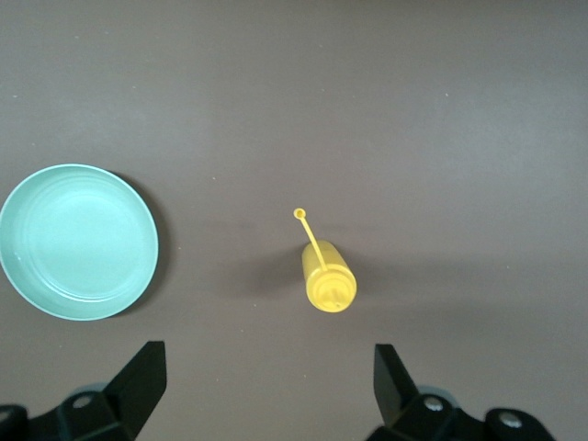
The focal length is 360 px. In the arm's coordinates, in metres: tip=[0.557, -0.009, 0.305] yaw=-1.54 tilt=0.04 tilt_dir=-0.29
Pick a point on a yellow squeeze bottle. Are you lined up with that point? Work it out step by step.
Yellow squeeze bottle: pixel (332, 285)
Spot straight below the gripper: (283, 248)
Offset right in the image ~ 0.046 m
Offset up in the image ~ -0.011 m
Image right, in the arm's axes = (cos(yaw), sin(yaw)) = (cos(-1.54), sin(-1.54)) = (0.031, -1.000)
Image up, in the arm's axes = (-sin(yaw), cos(yaw)) = (1.000, 0.031)
Move = offset right * image right + offset up * image up = 0.046 * (0.031, -1.000) + (-0.011) * (1.000, 0.031) = (-0.010, -0.046) m
Target = tip + move = (0.557, -0.009) + (-0.010, -0.046) = (0.547, -0.055) m
Length of the move = sqrt((-0.010)**2 + (-0.046)**2) = 0.047 m
Lined up (within 0.02 m)? 0.047 >= 0.02, so no
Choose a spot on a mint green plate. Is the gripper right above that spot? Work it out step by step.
Mint green plate: pixel (78, 233)
Spot straight below the gripper: (283, 248)
Offset right in the image ~ -0.266 m
Offset up in the image ~ 0.025 m
Image right, in the arm's axes = (cos(yaw), sin(yaw)) = (cos(-1.54), sin(-1.54)) = (0.031, -1.000)
Image up, in the arm's axes = (-sin(yaw), cos(yaw)) = (1.000, 0.031)
Move = offset right * image right + offset up * image up = -0.266 * (0.031, -1.000) + 0.025 * (1.000, 0.031) = (0.017, 0.267) m
Target = tip + move = (0.557, -0.009) + (0.017, 0.267) = (0.574, 0.258) m
Length of the move = sqrt(0.017**2 + 0.267**2) = 0.268 m
Lined up (within 0.02 m)? 0.268 >= 0.02, so no
